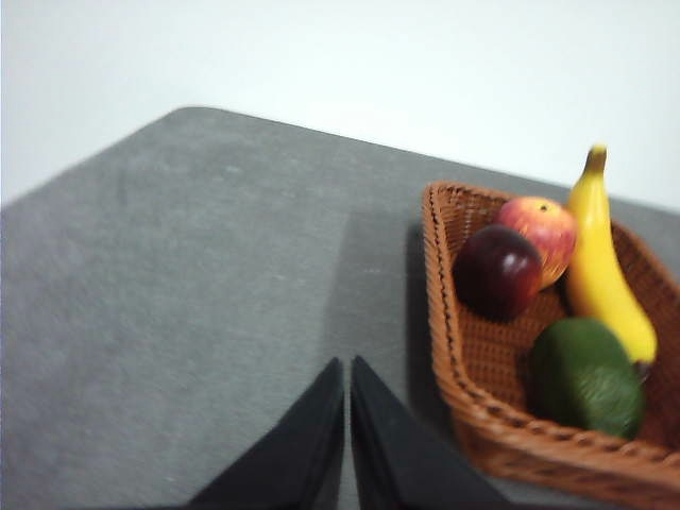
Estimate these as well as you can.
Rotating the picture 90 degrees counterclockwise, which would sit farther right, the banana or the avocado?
the avocado

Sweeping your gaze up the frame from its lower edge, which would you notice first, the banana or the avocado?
the avocado

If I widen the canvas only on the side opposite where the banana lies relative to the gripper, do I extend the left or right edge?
left

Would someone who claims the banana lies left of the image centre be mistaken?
yes

